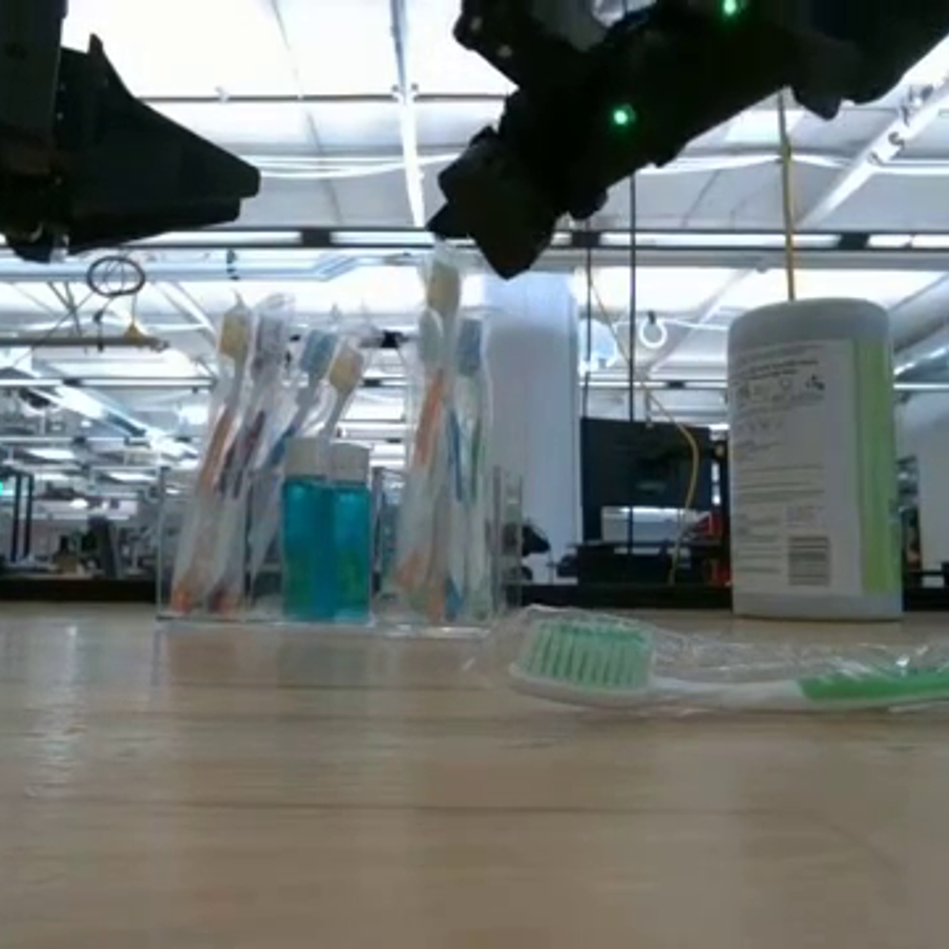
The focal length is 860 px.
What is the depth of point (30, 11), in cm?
25.5
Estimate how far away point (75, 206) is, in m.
0.314
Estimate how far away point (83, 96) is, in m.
0.296
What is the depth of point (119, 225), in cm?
37.6
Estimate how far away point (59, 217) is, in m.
0.372
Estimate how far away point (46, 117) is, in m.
0.258
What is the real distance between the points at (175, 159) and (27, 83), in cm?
7.7
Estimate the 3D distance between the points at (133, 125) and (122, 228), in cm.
6.3
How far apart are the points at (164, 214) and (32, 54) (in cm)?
12.5
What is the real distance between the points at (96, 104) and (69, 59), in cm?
1.9
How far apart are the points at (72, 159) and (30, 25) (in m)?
0.048
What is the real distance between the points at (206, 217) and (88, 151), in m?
0.086
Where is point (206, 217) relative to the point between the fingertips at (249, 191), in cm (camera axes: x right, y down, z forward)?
-2.2, 0.8, 1.3
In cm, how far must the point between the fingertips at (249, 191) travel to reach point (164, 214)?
4.1
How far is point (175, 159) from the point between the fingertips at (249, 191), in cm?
4.7
